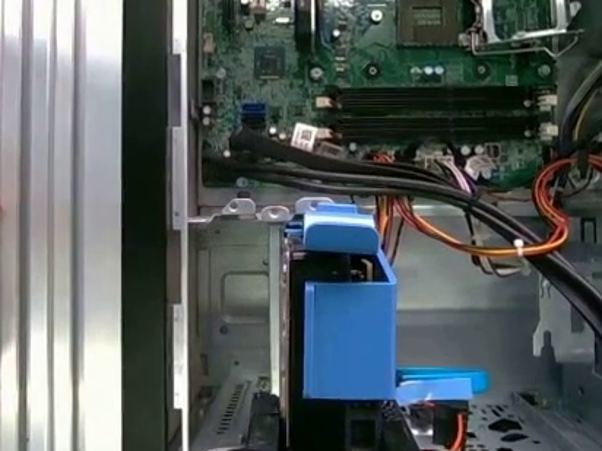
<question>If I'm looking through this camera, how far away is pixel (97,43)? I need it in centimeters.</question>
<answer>41.6</answer>
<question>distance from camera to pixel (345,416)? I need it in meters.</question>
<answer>0.126</answer>
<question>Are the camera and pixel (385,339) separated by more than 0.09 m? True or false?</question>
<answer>true</answer>
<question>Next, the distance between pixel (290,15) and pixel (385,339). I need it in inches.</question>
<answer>12.7</answer>
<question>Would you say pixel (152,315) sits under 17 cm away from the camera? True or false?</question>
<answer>false</answer>
